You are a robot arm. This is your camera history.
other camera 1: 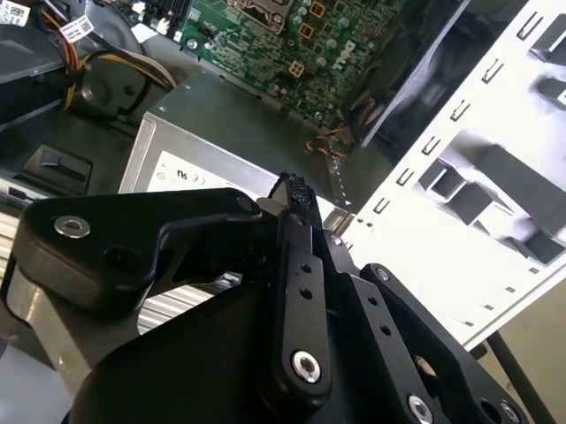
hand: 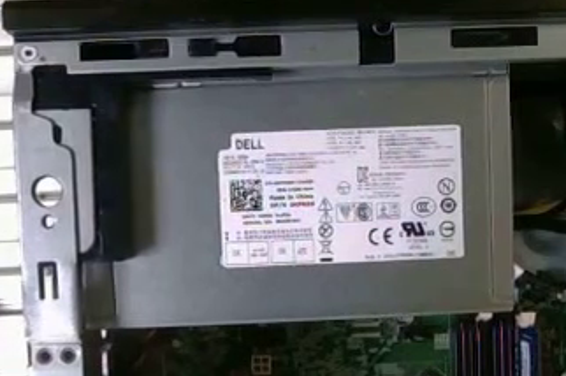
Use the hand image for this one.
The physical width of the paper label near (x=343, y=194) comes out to four centimetres.
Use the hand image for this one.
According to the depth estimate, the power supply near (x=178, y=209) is twenty-two centimetres from the camera.
